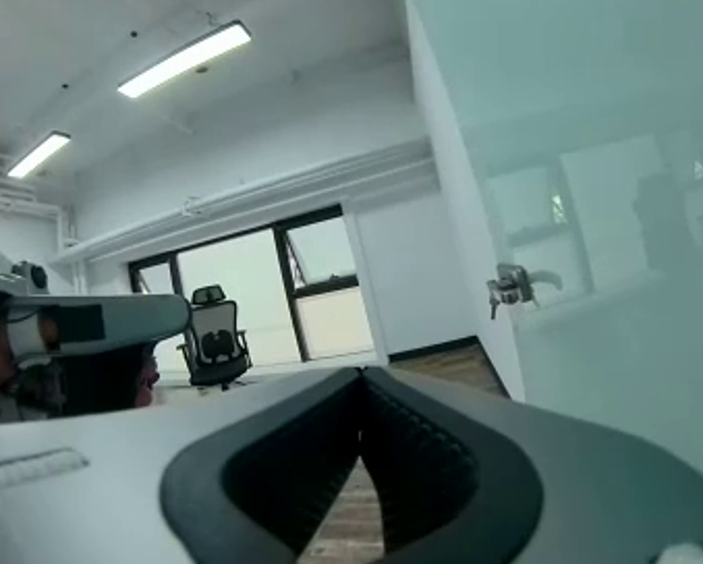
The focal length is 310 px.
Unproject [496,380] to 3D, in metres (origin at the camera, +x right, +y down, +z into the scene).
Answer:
(1.040, 0.747, 2.192)

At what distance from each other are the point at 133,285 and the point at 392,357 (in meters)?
3.531

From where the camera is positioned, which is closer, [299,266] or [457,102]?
[457,102]

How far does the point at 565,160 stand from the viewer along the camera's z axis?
0.969 ft

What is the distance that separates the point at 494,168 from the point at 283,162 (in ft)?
9.055

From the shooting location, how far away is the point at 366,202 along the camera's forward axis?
2.952 meters

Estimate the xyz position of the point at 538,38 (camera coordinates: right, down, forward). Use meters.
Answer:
(0.202, -0.251, 0.239)

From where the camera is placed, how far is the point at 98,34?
160.1 centimetres

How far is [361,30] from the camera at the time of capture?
2305 mm

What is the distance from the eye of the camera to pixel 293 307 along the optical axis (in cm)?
345.0

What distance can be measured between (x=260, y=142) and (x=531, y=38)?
10.488 ft

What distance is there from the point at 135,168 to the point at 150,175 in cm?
29.1

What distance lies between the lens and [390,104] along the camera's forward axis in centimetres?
269.5

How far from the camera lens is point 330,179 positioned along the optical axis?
289.2 cm

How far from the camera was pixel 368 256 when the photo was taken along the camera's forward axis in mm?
3011

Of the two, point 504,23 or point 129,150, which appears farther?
point 129,150

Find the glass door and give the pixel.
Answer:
(693, 102)

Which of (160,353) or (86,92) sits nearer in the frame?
(86,92)
